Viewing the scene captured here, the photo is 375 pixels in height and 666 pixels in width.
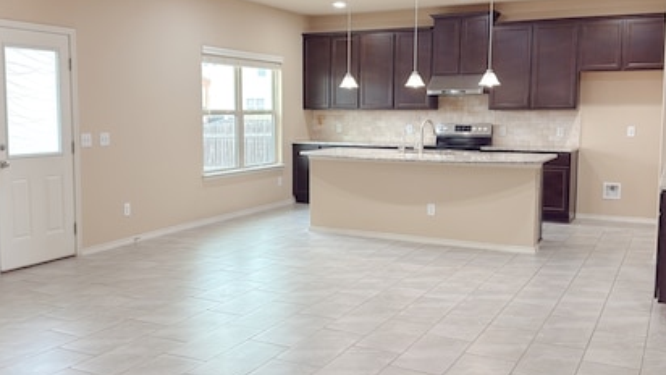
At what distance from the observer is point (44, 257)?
5706 millimetres

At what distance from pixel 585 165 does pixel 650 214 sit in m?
0.93

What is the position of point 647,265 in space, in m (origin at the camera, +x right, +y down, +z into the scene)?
(2.77, 0.69, 5.72)

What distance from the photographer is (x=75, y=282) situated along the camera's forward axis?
5.12m

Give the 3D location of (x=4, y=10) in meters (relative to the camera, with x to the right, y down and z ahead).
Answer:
(-2.70, -1.45, 5.18)

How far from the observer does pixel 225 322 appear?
4155 millimetres

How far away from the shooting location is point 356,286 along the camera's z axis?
501cm

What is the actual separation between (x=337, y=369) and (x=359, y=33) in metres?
6.57

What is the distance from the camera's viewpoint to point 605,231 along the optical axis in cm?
728

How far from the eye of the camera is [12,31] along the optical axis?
525 cm

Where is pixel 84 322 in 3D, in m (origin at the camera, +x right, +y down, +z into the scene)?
(-1.60, 0.87, 4.14)

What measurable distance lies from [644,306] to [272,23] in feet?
19.7

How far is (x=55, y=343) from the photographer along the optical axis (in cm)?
377

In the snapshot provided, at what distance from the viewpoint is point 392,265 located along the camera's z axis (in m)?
5.71

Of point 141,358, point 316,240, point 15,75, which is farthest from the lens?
point 316,240

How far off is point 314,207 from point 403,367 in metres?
3.91

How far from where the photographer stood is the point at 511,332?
403cm

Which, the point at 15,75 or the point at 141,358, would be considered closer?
the point at 141,358

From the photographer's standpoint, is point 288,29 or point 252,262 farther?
point 288,29

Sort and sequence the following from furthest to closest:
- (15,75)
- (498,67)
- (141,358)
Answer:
(498,67) > (15,75) > (141,358)

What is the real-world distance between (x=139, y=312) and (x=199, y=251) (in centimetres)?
189

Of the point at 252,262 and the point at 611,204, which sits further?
the point at 611,204

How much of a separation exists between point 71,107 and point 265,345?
11.0 feet
